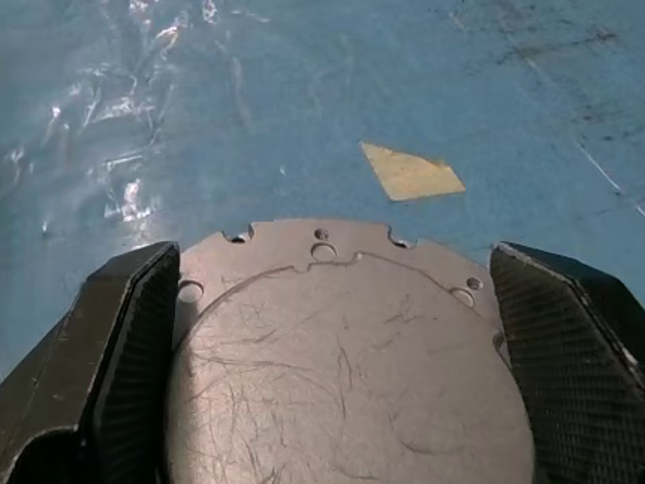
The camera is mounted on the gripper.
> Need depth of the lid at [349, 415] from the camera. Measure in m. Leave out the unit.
0.085
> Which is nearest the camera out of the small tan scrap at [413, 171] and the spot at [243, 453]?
spot at [243, 453]
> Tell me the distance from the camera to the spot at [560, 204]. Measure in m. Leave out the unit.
0.188
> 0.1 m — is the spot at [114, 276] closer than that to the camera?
yes
